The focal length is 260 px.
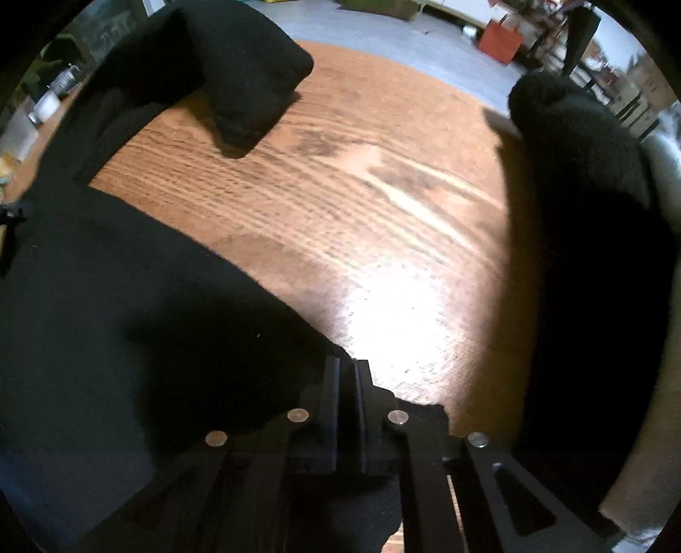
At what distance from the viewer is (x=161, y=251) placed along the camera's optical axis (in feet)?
0.49

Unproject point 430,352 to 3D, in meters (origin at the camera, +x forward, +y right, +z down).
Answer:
(0.148, 0.054, 0.036)

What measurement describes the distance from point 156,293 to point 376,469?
16.7 cm

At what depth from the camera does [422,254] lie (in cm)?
15.9

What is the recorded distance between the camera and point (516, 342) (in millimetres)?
154

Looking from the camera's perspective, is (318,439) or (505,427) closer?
(318,439)

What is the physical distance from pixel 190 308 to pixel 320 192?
4.42 inches

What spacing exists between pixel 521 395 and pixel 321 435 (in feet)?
0.52

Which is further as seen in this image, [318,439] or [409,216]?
[409,216]

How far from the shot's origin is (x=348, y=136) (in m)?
0.17

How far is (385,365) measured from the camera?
0.14 meters

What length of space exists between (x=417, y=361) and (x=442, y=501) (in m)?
0.11

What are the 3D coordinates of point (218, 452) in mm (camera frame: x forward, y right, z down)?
(61, -36, 47)

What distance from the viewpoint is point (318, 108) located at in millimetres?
179

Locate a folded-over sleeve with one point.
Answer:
(238, 85)

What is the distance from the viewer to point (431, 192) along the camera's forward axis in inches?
6.68

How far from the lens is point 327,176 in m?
0.17
